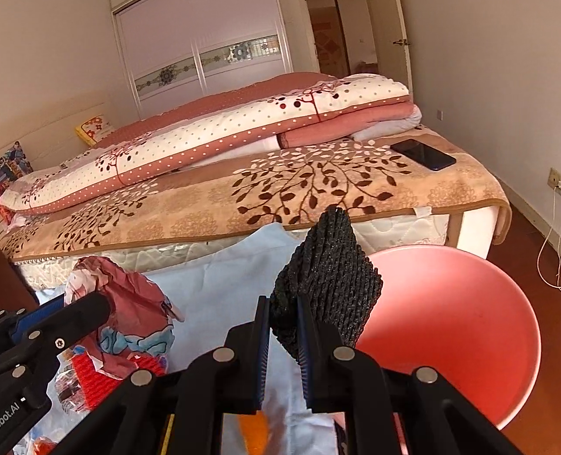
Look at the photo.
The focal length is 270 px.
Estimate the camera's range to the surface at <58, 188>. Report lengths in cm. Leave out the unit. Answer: 77.4
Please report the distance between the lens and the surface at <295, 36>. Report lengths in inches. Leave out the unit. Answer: 94.4
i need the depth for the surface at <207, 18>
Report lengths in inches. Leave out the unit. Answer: 77.6
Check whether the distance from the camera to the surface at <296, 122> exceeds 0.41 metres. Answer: yep
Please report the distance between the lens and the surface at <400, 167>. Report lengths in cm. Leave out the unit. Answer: 48.7
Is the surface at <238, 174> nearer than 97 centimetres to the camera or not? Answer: yep
